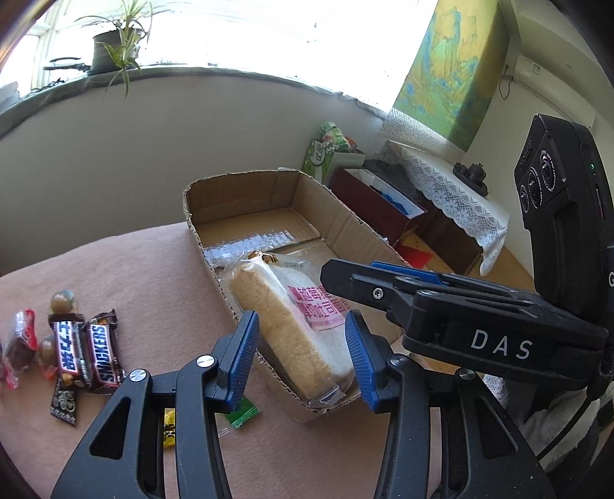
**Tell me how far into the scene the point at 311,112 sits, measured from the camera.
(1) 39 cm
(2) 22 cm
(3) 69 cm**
3

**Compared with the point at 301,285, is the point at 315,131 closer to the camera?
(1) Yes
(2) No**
2

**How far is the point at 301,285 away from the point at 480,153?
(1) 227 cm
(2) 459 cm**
1

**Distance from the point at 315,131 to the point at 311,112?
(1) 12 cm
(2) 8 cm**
2

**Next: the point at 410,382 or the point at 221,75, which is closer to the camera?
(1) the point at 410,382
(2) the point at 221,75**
1

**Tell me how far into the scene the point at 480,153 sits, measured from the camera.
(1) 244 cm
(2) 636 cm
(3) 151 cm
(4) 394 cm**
3

